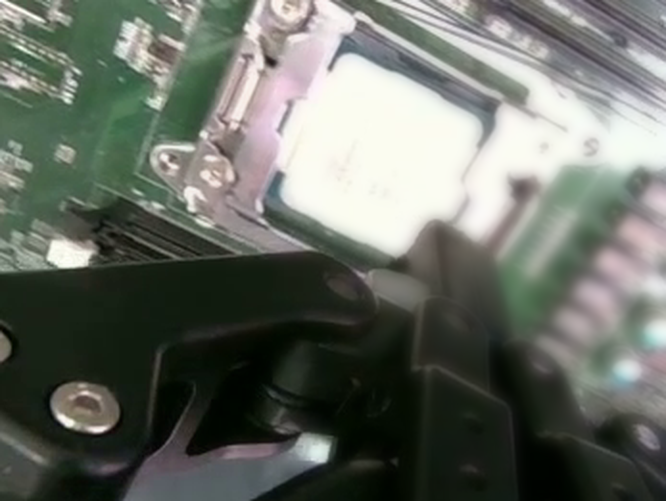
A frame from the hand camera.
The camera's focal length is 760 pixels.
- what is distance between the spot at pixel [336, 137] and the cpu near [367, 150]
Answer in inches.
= 0.3
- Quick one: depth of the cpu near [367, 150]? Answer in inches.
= 7.6
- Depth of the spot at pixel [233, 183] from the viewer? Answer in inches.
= 8.0
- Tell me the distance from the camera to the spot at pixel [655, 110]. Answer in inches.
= 7.4
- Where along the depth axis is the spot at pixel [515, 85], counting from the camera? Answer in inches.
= 7.4
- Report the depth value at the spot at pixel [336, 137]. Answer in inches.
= 7.6
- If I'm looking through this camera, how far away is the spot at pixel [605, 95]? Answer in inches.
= 7.4
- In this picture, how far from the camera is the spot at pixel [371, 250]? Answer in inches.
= 8.2
